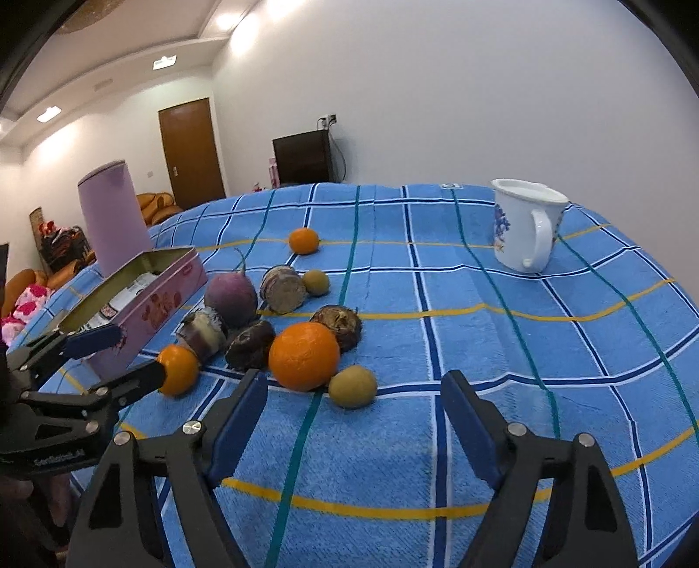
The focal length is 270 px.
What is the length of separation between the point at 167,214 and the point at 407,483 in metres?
3.871

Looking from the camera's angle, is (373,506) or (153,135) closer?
(373,506)

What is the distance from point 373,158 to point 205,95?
375.9 centimetres

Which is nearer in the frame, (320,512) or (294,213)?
(320,512)

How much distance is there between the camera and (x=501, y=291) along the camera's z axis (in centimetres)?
23.5

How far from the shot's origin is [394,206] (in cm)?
38.2

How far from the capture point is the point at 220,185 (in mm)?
3827

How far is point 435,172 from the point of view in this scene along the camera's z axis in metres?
1.265

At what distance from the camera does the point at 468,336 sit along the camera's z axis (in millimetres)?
190

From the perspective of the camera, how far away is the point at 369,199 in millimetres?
395

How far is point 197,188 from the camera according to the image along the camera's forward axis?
3583mm

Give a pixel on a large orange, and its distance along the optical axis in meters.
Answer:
(304, 356), 0.156 meters

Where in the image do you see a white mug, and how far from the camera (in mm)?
(527, 227), 240 mm

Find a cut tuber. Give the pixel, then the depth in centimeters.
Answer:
[283,289], 23.5 centimeters

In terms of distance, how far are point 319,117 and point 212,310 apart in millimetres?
2035

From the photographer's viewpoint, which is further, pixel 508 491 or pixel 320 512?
pixel 320 512

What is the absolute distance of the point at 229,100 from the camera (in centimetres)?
260.9

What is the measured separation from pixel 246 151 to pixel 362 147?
211.1cm

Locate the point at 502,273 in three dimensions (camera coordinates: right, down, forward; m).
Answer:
(0.171, -0.031, 0.270)

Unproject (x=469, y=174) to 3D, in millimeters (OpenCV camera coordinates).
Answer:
(578, -619, 1125)

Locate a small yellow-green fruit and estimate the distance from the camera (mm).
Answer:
(353, 386), 150 mm

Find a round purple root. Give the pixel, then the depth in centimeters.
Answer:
(231, 297), 21.3 centimeters
